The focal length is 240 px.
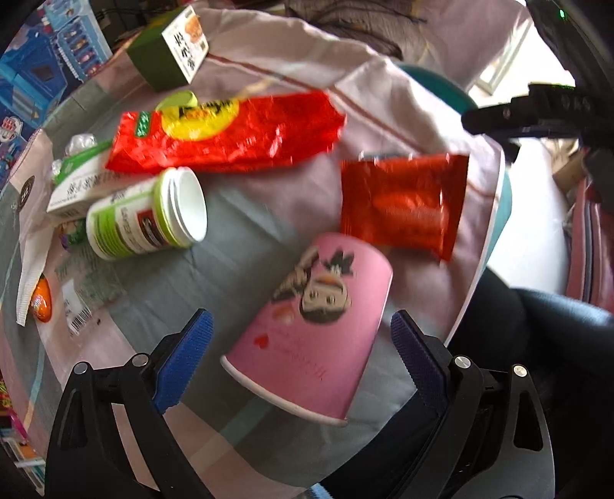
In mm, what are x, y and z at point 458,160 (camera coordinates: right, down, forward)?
(115, -64, 134)

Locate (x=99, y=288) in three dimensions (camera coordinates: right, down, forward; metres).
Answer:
(-0.156, 0.030, 0.134)

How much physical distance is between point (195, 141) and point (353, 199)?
0.443 ft

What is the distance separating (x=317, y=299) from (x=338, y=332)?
0.67 inches

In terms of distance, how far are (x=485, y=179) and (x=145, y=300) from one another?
33.9cm

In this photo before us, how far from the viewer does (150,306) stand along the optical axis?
15.2 centimetres

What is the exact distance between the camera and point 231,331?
0.490 feet

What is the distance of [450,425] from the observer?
39 mm

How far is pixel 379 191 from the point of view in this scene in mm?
135

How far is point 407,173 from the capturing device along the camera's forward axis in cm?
13.5

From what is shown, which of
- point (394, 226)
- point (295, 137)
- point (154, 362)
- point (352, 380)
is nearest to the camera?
point (154, 362)

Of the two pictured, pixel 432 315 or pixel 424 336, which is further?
pixel 432 315

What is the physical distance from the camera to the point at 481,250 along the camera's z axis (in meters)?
0.15

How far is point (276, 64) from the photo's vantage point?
237 millimetres

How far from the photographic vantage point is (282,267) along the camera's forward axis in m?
0.16

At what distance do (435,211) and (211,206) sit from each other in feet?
0.55

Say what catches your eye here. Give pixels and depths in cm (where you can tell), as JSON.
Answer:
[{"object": "white tissue", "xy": [32, 272]}, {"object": "pink paper cup", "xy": [318, 326], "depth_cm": 9.5}, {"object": "white-green carton", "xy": [82, 180]}, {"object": "green lid", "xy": [177, 100], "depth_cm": 21.1}, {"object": "large red snack bag", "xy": [226, 134], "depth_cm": 17.6}, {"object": "orange candy", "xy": [42, 301]}]

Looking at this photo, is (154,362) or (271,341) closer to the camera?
(154,362)
